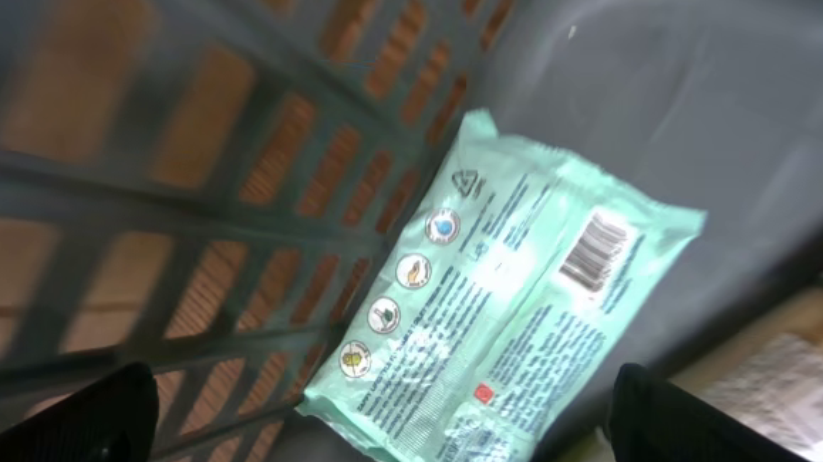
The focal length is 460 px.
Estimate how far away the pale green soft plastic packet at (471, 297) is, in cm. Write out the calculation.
Real size ≈ 7.8 cm
Opposite edges: (392, 250), (594, 369)
Apparent size = √((594 - 392)² + (369 - 250)²) = 234 px
Distance from the camera = focal length · real size / apparent size = 460 · 7.8 / 234 = 15.3 cm
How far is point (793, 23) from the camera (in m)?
0.143
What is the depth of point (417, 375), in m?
0.161
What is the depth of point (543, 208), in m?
0.153
